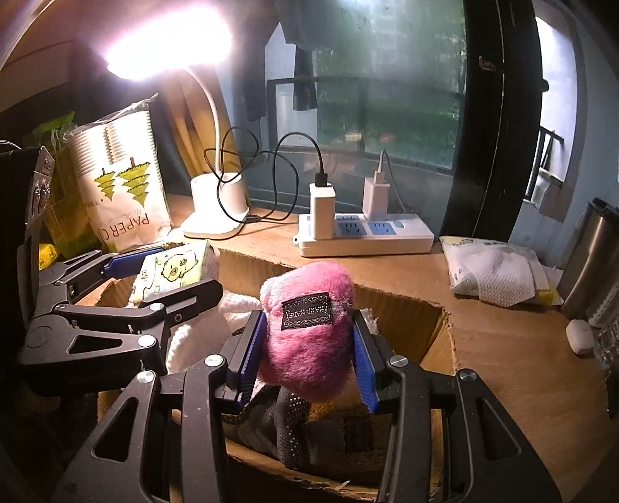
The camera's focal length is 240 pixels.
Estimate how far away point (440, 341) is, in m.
0.138
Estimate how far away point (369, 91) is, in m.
0.349
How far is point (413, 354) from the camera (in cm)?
16.8
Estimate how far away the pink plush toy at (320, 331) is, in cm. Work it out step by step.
Physical size ≈ 3.9 cm
Opposite edges: (267, 331), (351, 331)
Size in the image = 351 − 267 = 84 px
Depth = focal length × physical size ÷ size in the image = 240 × 3.9 ÷ 84 = 11.1 cm
